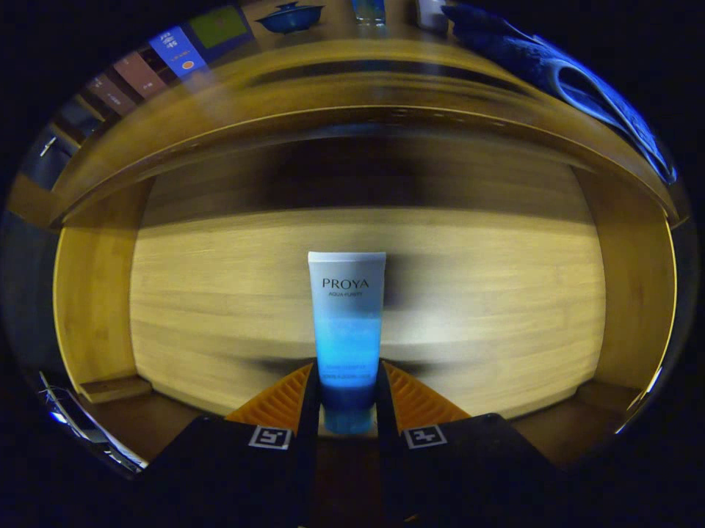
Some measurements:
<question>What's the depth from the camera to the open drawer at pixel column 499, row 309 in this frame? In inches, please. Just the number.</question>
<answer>4.9</answer>
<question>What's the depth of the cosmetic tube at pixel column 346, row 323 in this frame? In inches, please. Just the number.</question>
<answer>4.1</answer>
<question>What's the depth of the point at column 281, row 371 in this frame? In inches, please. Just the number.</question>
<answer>5.3</answer>
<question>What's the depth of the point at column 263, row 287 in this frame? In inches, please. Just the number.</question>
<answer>5.4</answer>
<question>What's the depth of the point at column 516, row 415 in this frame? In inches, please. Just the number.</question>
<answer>4.7</answer>
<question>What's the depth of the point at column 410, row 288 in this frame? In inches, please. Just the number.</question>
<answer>5.2</answer>
